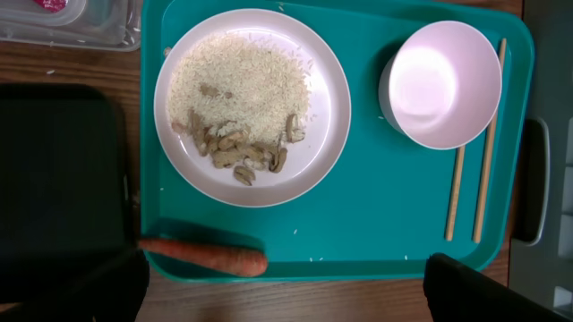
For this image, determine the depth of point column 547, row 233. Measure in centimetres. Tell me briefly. The camera is separated from point column 547, row 233 by 32.9 cm.
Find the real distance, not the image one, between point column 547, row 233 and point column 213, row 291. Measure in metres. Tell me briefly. The 3D distance between point column 547, row 233 and point column 213, row 291 comes to 0.383 m.
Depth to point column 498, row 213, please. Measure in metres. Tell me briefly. The depth of point column 498, row 213 is 0.348 m.
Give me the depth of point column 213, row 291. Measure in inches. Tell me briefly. From the lens, point column 213, row 291 is about 12.6 in away.
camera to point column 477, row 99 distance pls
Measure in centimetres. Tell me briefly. The camera sees point column 477, row 99 at a depth of 29.5 cm.
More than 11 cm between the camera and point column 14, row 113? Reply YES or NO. YES
